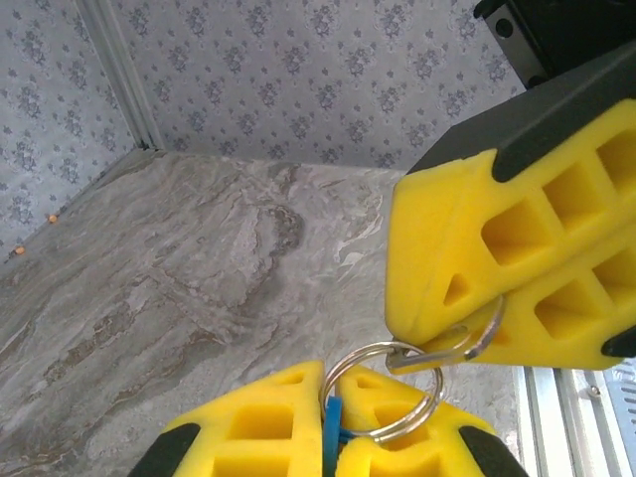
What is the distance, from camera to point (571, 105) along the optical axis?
0.065m

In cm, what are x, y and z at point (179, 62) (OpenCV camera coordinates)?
(-27.8, -34.3, 74.9)

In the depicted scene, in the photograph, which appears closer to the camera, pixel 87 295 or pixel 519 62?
pixel 519 62

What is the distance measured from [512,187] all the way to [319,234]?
527mm

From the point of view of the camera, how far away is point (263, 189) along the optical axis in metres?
0.687

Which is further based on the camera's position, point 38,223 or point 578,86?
point 38,223

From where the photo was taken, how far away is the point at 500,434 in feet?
1.213

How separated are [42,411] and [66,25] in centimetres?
62.9

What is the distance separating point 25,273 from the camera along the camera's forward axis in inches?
22.35

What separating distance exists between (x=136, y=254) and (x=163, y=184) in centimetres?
18.5

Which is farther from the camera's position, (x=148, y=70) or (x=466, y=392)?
(x=148, y=70)

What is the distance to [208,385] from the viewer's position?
0.425 meters

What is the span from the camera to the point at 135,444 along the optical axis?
0.382m

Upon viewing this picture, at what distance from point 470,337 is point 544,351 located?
15 mm

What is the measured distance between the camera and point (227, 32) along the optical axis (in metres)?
0.689

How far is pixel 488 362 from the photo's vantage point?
78 millimetres

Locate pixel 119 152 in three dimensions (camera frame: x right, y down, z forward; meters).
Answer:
(-0.432, -0.184, 0.824)
